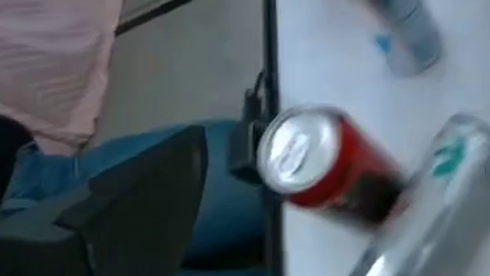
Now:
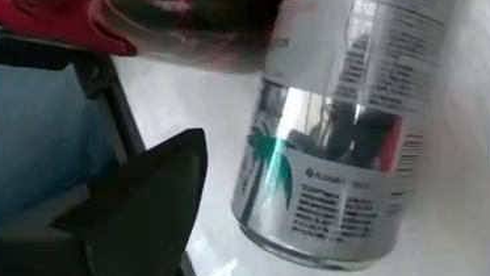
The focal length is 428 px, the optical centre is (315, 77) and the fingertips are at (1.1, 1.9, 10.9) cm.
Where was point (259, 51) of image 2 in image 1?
[375, 232]
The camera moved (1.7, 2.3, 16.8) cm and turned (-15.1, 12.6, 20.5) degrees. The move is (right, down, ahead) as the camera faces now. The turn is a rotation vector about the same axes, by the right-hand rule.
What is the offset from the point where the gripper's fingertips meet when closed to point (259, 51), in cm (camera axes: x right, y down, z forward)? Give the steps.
Same point in image 1: (375, 232)
Lens distortion: small
Corrected for the turn = (375, 232) rotated by (15.1, -12.6, -20.5) degrees = (309, 101)
Shift in x = 309 − 259 = 50 px
Pixels from centre = 309 − 315 = -6 px
Depth = (focal length × move right − pixels from centre × move ahead) ÷ shift = (428 × 1.7 − (-6) × 16.8) ÷ 50 = (727.6 − (-100.8)) ÷ 50 = 828.4 ÷ 50 = 16.6 cm
Right of the camera = (x − centre x) × depth ÷ focal length = (259 − 315) × 16.6 ÷ 428 = -2.2 cm
Down from the camera = (y − centre y) × depth ÷ focal length = (51 − 77) × 16.6 ÷ 428 = -1.0 cm
From the fingertips = (right, down, depth) − fingertips = (-2.2, -1.0, 16.6) − (1.1, 1.9, 10.9) = (-3.3, -2.9, 5.7) cm
Between the fingers? no
